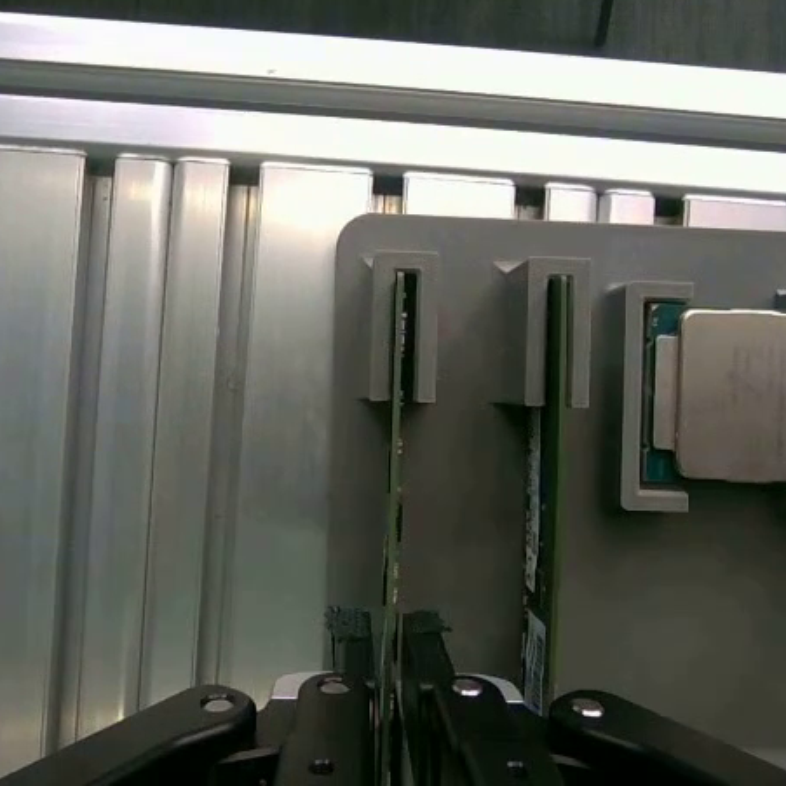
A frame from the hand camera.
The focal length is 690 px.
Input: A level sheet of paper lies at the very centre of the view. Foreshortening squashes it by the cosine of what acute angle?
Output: Roughly 6°.
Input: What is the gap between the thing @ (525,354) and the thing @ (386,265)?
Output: Roughly 1.9 centimetres.
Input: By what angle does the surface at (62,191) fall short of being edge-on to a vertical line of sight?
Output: Roughly 90°.
